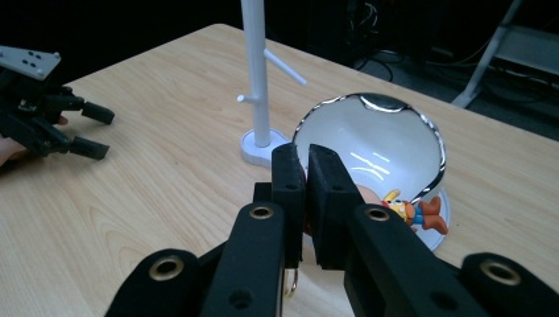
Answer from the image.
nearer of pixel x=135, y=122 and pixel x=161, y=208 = pixel x=161, y=208
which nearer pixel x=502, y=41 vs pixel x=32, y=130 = pixel x=32, y=130
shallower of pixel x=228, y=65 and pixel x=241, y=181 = pixel x=241, y=181
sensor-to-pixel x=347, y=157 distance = 31 centimetres
